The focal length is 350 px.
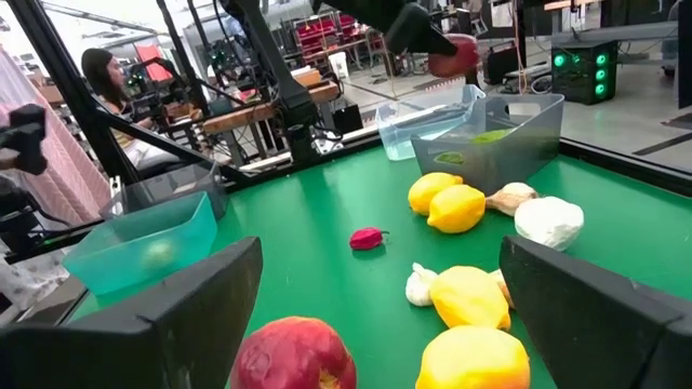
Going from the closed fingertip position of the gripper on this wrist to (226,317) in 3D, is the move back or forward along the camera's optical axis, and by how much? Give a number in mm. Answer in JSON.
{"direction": "back", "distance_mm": 27}

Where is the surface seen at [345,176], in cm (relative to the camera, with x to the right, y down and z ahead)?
(0.2, -2.9, 63.4)

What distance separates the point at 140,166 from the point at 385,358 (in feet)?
2.510

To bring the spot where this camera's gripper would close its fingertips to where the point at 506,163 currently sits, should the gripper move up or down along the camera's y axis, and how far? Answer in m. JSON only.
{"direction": "up", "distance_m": 0.055}

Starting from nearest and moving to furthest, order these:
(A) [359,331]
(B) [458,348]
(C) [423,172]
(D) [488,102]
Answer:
(B) [458,348] → (A) [359,331] → (C) [423,172] → (D) [488,102]

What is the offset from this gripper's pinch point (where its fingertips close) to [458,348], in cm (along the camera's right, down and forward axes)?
(6.0, 7.7, 10.7)

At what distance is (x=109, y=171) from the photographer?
766mm

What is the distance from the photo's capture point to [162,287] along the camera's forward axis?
7.1 centimetres

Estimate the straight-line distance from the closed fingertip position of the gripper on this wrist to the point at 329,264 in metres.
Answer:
0.311

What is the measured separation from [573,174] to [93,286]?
67.4 centimetres

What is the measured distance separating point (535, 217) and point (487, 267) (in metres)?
0.065

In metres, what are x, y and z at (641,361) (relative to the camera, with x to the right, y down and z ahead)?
(0.053, 0.030, 0.063)

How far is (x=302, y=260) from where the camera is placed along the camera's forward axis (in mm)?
432

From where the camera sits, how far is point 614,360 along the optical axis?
0.068 meters

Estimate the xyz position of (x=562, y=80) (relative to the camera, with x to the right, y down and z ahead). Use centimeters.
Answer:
(220.5, -113.5, 355.0)

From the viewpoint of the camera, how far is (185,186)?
74.6 centimetres

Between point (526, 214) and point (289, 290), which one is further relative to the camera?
point (289, 290)

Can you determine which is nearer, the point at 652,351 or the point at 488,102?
the point at 652,351

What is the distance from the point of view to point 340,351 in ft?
0.752

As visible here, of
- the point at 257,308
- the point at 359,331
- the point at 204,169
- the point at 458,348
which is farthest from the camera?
the point at 204,169

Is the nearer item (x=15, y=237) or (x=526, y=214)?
(x=526, y=214)

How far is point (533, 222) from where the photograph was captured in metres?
0.327

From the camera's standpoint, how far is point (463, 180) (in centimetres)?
46.9

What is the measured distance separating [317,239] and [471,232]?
0.634 ft

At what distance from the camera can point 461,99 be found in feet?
2.502

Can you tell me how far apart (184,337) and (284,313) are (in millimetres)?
307

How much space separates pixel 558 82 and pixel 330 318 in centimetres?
411.9
